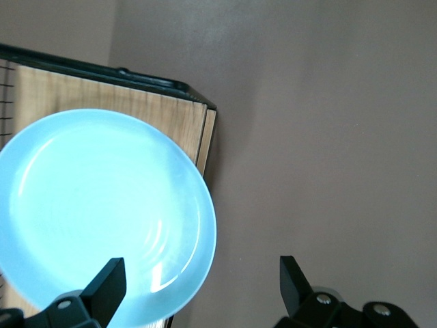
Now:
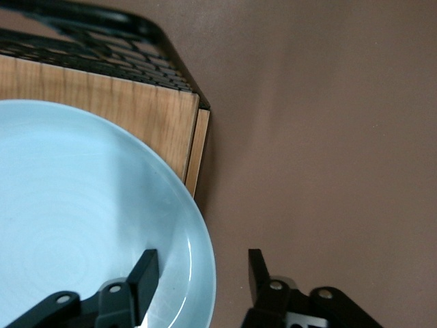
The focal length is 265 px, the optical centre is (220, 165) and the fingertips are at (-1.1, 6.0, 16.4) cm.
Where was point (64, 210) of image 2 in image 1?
[112, 184]
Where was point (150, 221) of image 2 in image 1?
[171, 193]
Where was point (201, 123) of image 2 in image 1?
[209, 121]
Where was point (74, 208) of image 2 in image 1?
[119, 183]
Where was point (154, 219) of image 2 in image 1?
[174, 191]
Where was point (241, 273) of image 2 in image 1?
[241, 248]
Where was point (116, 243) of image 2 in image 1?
[147, 208]
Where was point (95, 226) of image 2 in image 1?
[132, 196]
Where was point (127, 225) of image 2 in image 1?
[156, 196]
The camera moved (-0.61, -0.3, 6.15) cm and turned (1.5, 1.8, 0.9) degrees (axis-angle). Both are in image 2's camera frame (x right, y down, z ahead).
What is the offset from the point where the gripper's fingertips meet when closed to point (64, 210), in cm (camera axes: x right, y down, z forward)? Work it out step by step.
Match in image 1: (112, 184)
Lens distortion: small
With the camera's turn undone = (112, 184) rotated by (-1.5, -1.8, -0.9) degrees = (102, 193)
Parallax in x = 102 - 64 = 38 px
Pixels from centre = 102 - 220 = -118 px
Depth = (focal length · move right - pixels from centre · move ahead) / parallax = (265 · (-0.61) - (-118) · 6.15) / 38 = (-161.65 - (-725.7)) / 38 = 564.05 / 38 = 14.8 cm
Right of the camera = (x - centre x) · depth / focal length = (64 - 220) · 14.8 / 265 = -8.7 cm
Down from the camera = (y - centre y) · depth / focal length = (210 - 165) · 14.8 / 265 = 2.5 cm
From the fingertips = (right, down, depth) - fingertips = (-8.7, 2.5, 14.8) - (-1.1, 6.0, 16.4) = (-7.6, -3.5, -1.6) cm
Between the fingers? no
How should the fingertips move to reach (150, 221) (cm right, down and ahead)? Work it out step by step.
Match in image 1: (171, 193)
Lens distortion: small
With the camera's turn undone = (171, 193) rotated by (-1.5, -1.8, -0.9) degrees = (163, 201)
Parallax in y = 201 - 221 = -20 px
Pixels from centre = 201 - 165 = 36 px
Depth = (focal length · move down - pixels from centre · move ahead) / parallax = (265 · (-0.3) - 36 · 6.15) / (-20) = (-79.5 - 221.4) / (-20) = -300.9 / (-20) = 15.0 cm
Right of the camera = (x - centre x) · depth / focal length = (150 - 220) · 15.0 / 265 = -4.0 cm
Down from the camera = (y - centre y) · depth / focal length = (221 - 165) · 15.0 / 265 = 3.2 cm
From the fingertips = (right, down, depth) - fingertips = (-4.0, 3.2, 15.0) - (-1.1, 6.0, 16.4) = (-2.9, -2.8, -1.4) cm
Between the fingers? no
